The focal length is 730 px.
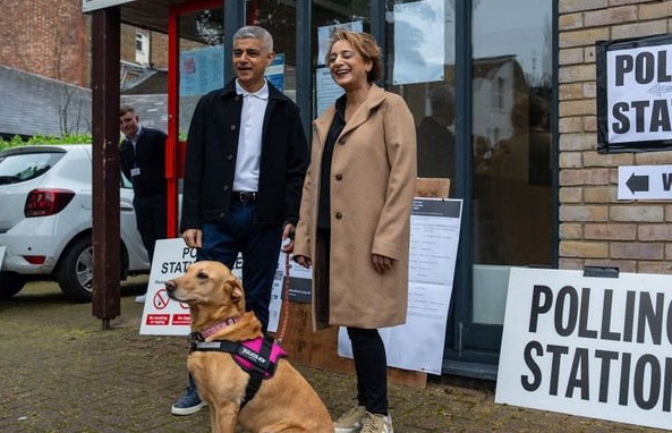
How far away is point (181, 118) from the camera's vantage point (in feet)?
22.9

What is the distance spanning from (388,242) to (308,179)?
682 millimetres

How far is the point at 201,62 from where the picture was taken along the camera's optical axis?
6.83 m

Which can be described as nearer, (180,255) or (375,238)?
(375,238)

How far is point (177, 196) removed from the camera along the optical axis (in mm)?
6875

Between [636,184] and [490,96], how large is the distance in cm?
121

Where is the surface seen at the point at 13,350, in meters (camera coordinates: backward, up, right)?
(-5.92, -1.07, -2.58)

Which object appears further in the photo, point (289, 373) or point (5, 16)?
point (5, 16)

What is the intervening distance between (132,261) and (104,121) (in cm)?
238

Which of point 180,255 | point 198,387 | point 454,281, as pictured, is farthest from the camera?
point 180,255

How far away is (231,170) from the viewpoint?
4.05m

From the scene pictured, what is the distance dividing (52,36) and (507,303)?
105 feet

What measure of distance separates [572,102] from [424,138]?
3.76 ft

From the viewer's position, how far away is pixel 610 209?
4197 millimetres

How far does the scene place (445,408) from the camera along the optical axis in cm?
424

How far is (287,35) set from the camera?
5.87 metres

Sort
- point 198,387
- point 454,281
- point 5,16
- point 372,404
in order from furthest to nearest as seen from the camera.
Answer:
point 5,16 → point 454,281 → point 372,404 → point 198,387

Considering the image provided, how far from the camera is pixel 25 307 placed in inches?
323

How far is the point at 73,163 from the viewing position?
813cm

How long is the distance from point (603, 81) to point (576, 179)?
0.59 meters

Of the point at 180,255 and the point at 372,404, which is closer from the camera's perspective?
the point at 372,404

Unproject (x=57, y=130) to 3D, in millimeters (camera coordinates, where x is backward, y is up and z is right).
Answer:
(-25864, 2978, -9707)

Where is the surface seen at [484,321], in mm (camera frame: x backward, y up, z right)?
(-4800, -693, 981)
